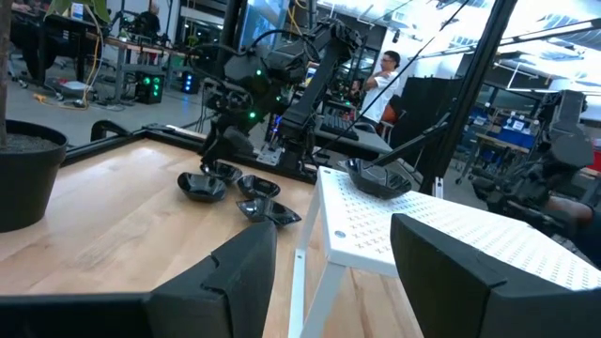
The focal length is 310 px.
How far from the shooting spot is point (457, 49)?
13.565 feet

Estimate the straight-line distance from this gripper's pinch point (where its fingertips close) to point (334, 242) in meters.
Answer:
0.12

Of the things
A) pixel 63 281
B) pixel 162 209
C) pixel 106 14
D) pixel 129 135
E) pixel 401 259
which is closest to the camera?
pixel 401 259

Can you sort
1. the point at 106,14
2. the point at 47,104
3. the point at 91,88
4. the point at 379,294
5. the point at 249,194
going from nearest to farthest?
the point at 106,14
the point at 379,294
the point at 249,194
the point at 47,104
the point at 91,88

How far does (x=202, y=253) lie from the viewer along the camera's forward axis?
39.3 centimetres

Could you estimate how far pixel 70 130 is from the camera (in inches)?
112.60

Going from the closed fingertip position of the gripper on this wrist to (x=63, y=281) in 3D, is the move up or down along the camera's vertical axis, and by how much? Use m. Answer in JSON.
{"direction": "down", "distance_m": 0.087}

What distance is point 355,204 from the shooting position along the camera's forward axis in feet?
1.04

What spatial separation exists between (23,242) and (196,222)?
7.69 inches

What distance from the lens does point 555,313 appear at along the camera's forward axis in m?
0.04

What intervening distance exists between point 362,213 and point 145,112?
172.57 inches

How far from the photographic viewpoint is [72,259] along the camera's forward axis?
32.3 centimetres

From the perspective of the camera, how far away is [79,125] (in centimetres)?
304.0

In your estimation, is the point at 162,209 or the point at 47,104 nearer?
the point at 162,209

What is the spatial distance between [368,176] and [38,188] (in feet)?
1.22

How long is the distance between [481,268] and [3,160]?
397 mm

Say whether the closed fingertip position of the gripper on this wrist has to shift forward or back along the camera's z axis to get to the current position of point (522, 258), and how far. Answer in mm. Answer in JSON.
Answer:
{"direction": "forward", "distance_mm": 197}

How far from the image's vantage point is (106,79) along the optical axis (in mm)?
4310

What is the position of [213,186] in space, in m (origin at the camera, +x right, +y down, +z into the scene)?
(-0.155, 0.024, 0.527)

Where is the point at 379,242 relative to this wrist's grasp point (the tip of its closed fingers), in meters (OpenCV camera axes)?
(0.053, 0.038, 0.139)

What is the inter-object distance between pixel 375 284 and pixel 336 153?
0.78 metres

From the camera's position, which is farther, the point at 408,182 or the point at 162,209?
the point at 162,209

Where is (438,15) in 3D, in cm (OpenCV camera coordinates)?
(196.1, -228.1, 437.7)

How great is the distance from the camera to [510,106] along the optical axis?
175.56 inches

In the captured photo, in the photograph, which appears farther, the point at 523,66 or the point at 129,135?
the point at 523,66

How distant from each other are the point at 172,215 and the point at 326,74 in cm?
48.8

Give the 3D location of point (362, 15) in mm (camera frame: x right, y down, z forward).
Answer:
(895, -2346, 4515)
